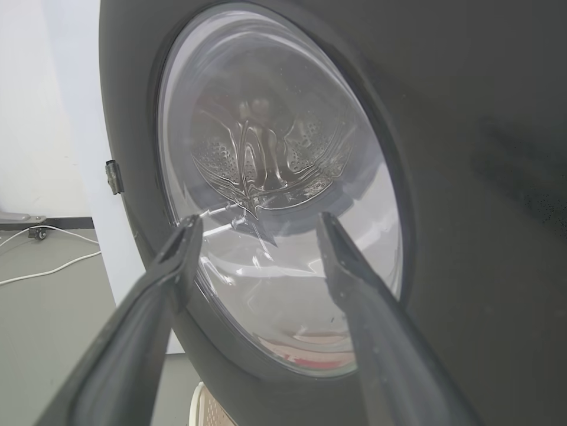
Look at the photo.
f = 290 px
Order the point at x=62, y=205 and the point at x=121, y=248 by distance to the camera: which is closest?
The point at x=121, y=248
quick q: the point at x=46, y=209 under 600 millimeters from the cam?
No
The point at x=23, y=81 is less than 460 millimeters from camera, true?
No
I'm trying to figure out if the point at x=112, y=191 or the point at x=81, y=28 is closer to the camera. Which?
The point at x=81, y=28
How far off is the point at x=28, y=273 from whoever took this picture (mm)? A rough figure will do.
855 millimeters
